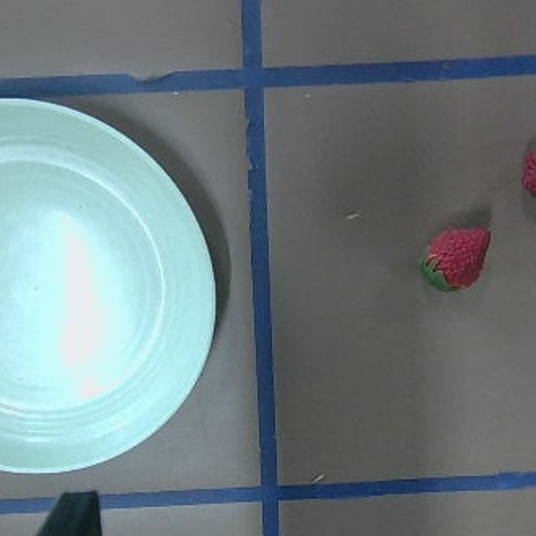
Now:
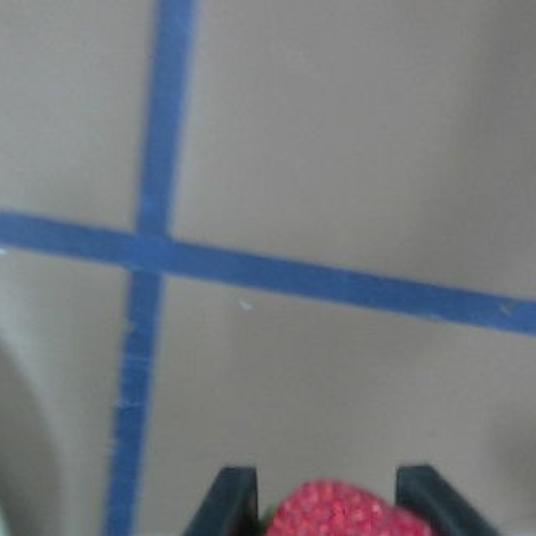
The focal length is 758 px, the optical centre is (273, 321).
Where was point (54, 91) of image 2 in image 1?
[190, 2]
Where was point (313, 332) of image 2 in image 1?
[345, 103]
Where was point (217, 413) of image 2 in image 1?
[303, 162]
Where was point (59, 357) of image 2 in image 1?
[214, 146]
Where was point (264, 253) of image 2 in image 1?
[310, 64]
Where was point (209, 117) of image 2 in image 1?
out of view
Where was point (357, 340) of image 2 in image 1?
[369, 102]
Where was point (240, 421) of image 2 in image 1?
[316, 164]
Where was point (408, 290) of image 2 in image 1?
[390, 67]
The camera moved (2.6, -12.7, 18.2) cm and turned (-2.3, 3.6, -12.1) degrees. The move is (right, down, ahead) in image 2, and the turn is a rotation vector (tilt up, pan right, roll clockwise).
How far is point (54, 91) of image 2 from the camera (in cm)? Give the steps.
In image 1: (190, 2)
Lens distortion: small
With the camera's turn undone = (190, 2) rotated by (2.3, -3.6, 12.1) degrees = (214, -52)
Shift in x = 214 - 54 = 160 px
Pixels from centre = 214 - 273 = -59 px
Depth = (focal length * move right - pixels from centre * move ahead) / shift = (758 * 2.6 - (-59) * 18.2) / 160 = (1970.8 - (-1073.8)) / 160 = 3044.6 / 160 = 19.0 cm
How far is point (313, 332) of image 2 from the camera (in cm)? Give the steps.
In image 1: (345, 103)
Lens distortion: small
With the camera's turn undone = (345, 103) rotated by (2.3, -3.6, 12.1) degrees = (346, 86)
Shift in y = 86 - 332 = -246 px
Pixels from centre = 86 - 321 = -235 px
Depth = (focal length * move down - pixels from centre * move ahead) / shift = (758 * (-12.7) - (-235) * 18.2) / (-246) = (-9626.6 - (-4277)) / (-246) = -5349.6 / (-246) = 21.7 cm
